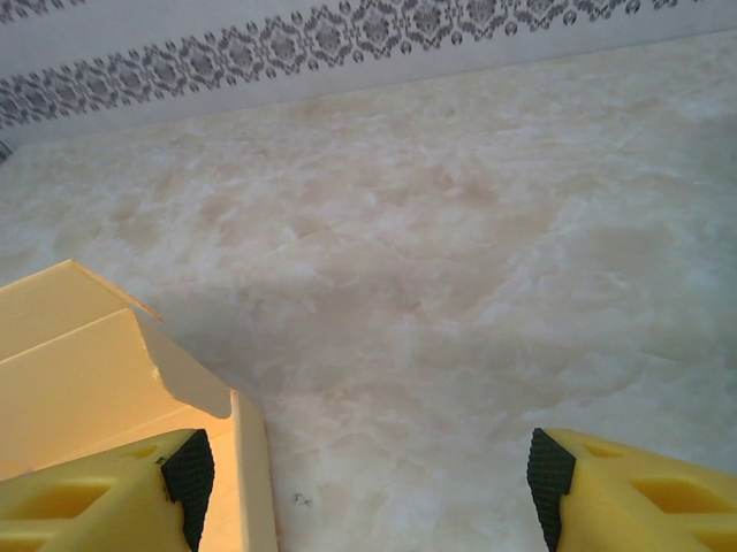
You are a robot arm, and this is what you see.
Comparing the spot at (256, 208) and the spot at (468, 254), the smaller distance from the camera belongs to the spot at (468, 254).
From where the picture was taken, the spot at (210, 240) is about 463 mm away.
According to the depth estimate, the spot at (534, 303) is 321 mm from the camera.
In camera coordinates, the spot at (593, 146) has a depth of 404 mm.
